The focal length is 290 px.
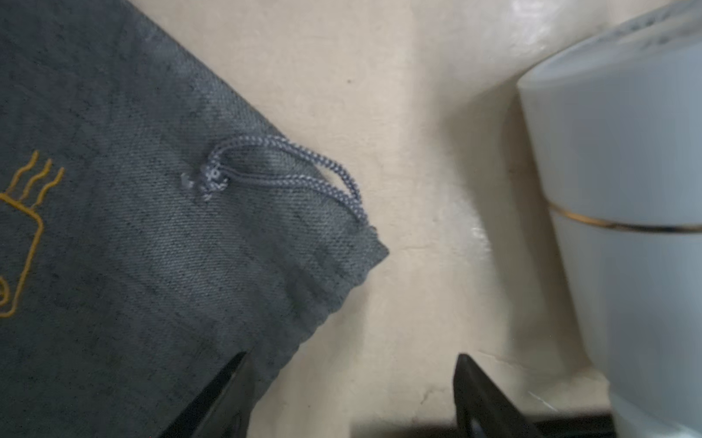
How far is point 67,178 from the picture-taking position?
0.107m

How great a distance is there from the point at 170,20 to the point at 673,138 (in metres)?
0.144

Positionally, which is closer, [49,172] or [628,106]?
[628,106]

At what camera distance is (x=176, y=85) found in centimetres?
10.0

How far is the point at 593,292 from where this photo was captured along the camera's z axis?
0.097 meters

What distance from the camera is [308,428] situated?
151 millimetres

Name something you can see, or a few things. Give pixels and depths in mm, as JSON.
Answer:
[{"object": "grey pouch", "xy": [111, 222], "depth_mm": 113}]

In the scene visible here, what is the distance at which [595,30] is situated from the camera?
0.105 metres

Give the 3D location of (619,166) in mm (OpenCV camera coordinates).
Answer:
(68, -12, 72)

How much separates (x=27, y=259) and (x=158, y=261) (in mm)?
47

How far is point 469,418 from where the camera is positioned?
0.091 meters

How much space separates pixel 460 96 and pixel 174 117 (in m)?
0.105

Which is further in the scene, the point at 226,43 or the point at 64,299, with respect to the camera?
the point at 64,299

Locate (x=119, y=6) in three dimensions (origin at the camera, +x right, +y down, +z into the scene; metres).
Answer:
(-0.075, -0.065, 0.093)

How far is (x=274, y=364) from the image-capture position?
13.1 cm

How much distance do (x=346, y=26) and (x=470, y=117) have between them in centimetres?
5.6

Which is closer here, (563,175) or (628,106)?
(628,106)

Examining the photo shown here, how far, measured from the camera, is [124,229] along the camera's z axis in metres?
0.114
